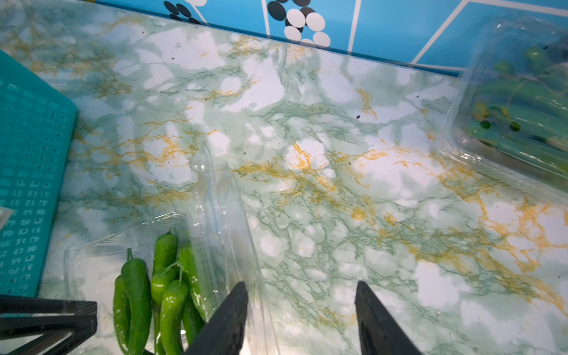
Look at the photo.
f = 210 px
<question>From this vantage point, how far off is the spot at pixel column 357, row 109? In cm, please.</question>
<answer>About 24.8 centimeters</answer>
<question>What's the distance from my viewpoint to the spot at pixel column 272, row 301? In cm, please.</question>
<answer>About 23.0 centimeters</answer>
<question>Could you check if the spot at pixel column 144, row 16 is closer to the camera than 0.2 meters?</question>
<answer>No</answer>
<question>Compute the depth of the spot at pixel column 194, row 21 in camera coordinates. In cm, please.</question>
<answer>About 31.9 centimeters</answer>
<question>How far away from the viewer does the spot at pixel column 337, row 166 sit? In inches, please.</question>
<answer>About 9.5 inches</answer>
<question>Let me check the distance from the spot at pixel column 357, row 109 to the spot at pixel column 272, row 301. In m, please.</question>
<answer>About 0.229 meters</answer>
